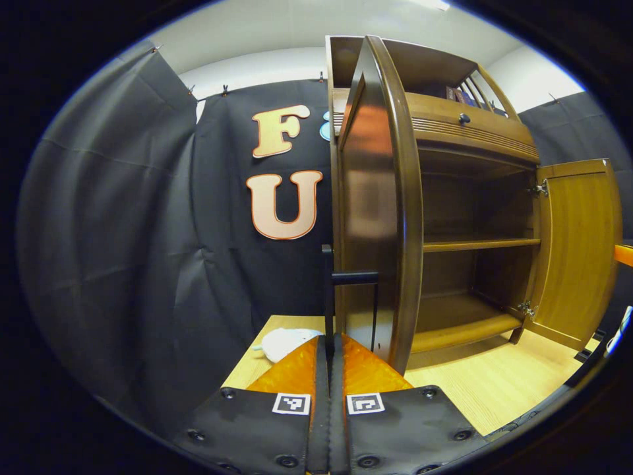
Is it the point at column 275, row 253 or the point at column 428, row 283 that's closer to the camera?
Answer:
the point at column 428, row 283
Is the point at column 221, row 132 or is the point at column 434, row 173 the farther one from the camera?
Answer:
the point at column 221, row 132
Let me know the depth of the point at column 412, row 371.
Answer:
41 centimeters
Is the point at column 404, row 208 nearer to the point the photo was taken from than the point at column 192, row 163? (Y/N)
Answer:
Y
